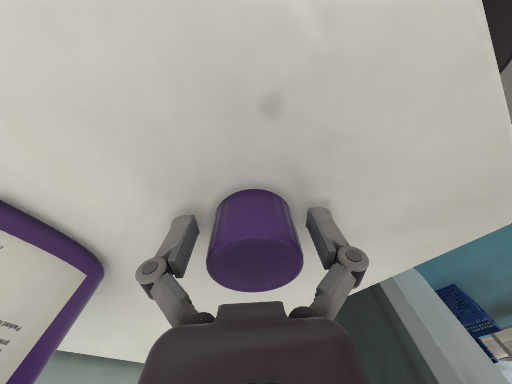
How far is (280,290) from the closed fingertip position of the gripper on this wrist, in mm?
125

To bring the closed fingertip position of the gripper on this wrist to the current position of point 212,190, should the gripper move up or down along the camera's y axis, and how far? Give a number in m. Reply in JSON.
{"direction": "up", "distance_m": 0.019}

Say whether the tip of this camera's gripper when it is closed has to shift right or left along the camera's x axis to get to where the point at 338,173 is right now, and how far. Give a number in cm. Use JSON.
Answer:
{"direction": "right", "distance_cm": 5.5}

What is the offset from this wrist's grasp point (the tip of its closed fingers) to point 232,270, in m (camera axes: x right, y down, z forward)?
(-0.011, 0.028, -0.013)

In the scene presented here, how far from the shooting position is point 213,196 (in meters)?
0.124

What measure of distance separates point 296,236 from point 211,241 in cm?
4.8

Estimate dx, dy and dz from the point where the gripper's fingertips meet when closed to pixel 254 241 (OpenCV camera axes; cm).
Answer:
(0.2, 0.7, -2.7)

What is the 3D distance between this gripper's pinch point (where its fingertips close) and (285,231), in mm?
28

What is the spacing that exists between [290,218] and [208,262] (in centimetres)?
5.5

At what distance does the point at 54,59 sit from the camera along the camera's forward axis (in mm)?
79

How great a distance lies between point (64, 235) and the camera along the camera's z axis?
135 millimetres

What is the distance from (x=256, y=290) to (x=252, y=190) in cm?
6.5

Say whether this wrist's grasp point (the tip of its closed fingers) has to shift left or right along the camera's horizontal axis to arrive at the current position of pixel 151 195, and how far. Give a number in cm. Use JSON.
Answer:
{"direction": "left", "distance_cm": 6.7}

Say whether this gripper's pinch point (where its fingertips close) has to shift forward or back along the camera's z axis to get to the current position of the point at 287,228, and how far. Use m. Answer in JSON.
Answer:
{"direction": "back", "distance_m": 0.017}

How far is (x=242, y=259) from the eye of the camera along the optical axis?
10.0cm

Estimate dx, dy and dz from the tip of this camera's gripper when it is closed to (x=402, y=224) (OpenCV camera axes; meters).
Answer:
(0.120, 0.008, 0.028)

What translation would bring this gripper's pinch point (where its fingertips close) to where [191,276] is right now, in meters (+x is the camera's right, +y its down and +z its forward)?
(-0.060, 0.064, 0.059)

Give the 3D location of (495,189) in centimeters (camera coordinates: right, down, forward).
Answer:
(17.0, -0.2, 12.9)

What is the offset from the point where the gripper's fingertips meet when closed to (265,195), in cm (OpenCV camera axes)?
(0.9, -1.5, -0.2)

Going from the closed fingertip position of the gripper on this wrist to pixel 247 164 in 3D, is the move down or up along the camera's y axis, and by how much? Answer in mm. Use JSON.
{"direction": "up", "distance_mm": 34}
